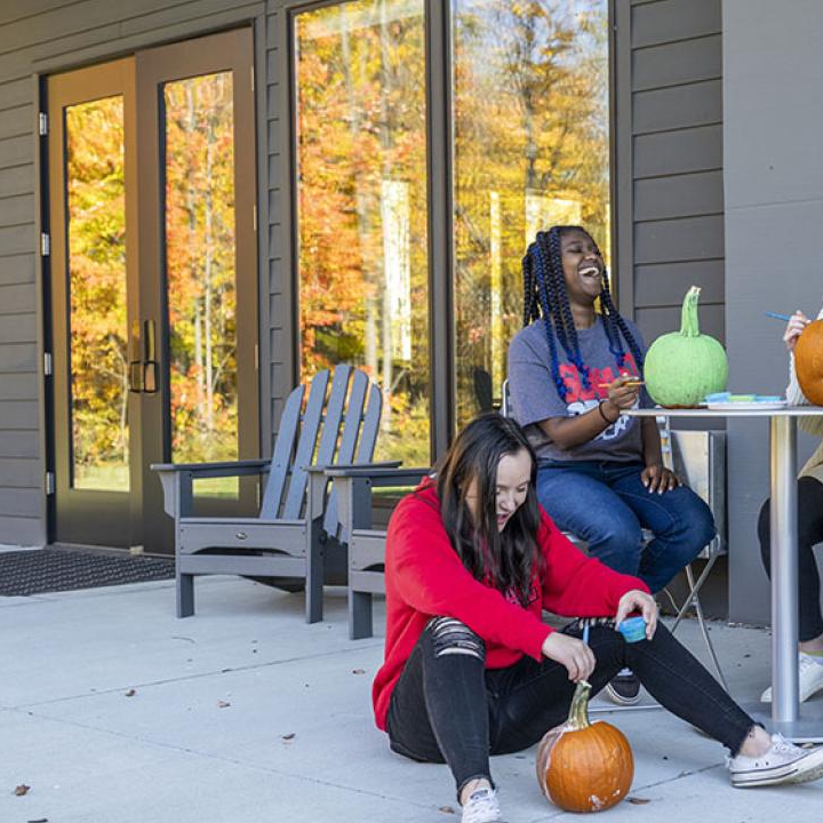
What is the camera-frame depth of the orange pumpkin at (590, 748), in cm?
259.2
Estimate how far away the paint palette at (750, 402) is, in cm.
308.0
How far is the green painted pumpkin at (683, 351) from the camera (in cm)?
321.9
